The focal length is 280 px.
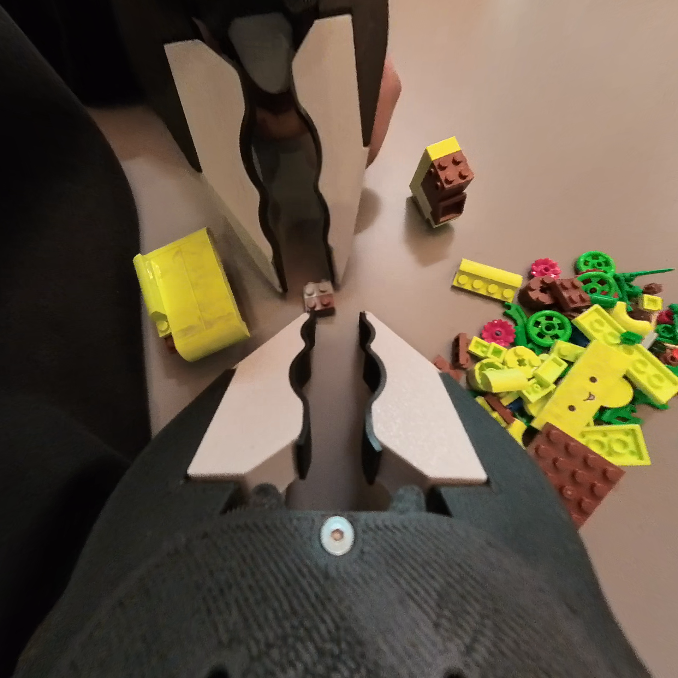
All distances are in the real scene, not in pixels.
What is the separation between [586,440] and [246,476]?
0.145m

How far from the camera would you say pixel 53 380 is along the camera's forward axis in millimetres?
126

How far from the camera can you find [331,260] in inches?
5.80

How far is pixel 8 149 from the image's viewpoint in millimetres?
130

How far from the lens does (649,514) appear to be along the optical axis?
12.5 centimetres

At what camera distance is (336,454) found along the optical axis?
0.459ft

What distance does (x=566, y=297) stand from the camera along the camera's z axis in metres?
0.140

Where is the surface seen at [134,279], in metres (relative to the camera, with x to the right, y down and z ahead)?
(-0.119, -0.035, 0.166)

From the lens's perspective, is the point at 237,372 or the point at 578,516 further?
the point at 578,516

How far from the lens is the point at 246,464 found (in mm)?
65

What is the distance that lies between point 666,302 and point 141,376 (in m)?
0.282

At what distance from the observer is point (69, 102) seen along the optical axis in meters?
0.159

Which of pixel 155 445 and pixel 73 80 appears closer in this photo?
pixel 155 445

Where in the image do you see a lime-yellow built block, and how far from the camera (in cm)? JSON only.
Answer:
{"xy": [190, 293], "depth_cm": 13.9}

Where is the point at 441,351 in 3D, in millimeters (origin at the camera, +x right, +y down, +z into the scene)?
(55, 7, 151)

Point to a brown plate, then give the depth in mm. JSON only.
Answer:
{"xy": [576, 473], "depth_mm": 118}

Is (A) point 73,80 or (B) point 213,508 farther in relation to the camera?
(A) point 73,80

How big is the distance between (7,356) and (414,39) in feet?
1.058

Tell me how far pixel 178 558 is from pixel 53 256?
164 mm
